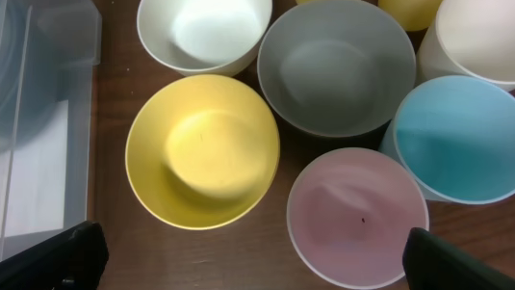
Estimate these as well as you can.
[request] Distance between end-effector fingertips and the light blue cup at [461, 139]?
[reply] approx. 21.0 centimeters
[request] Could you tell me the side and height adjustment to line the gripper up with the white cup at [491, 41]?
[reply] right: 18.4 centimeters and up: 3.9 centimeters
[request] What's the horizontal offset of the pink cup at [356, 205] from the tool tip in this view?
[reply] right: 8.4 centimeters
[request] What advance is still needed to bring the fingertips level with the yellow bowl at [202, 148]?
[reply] approx. 17.7 centimeters
